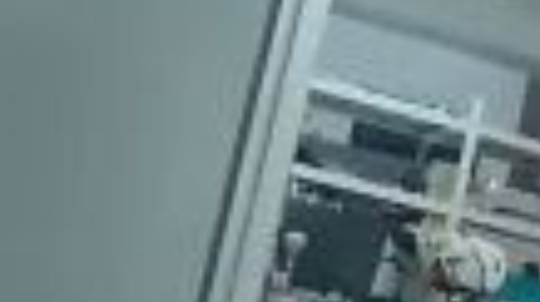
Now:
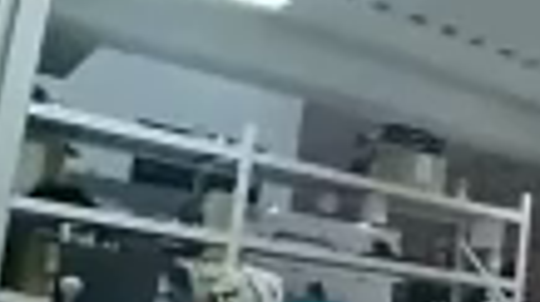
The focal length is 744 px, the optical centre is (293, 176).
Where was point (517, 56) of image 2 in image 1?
out of view
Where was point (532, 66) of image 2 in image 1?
out of view
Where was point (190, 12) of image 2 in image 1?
out of view
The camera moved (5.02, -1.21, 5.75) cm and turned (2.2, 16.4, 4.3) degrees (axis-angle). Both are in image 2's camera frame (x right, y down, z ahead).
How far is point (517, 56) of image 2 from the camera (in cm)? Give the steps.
Same point in image 1: out of view, so can't triangulate
Depth ≈ 471.9 cm
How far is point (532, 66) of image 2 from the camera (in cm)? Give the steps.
Same point in image 1: out of view, so can't triangulate
Depth ≈ 474.7 cm
